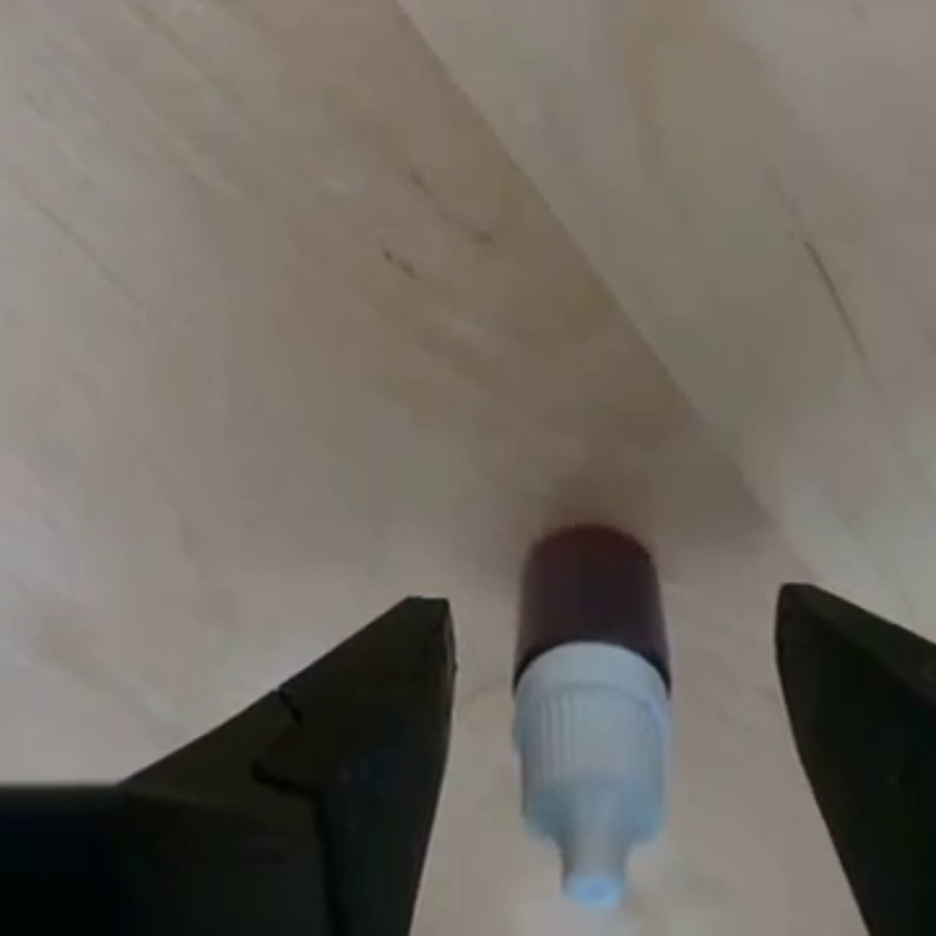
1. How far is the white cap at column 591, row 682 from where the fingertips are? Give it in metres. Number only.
0.017
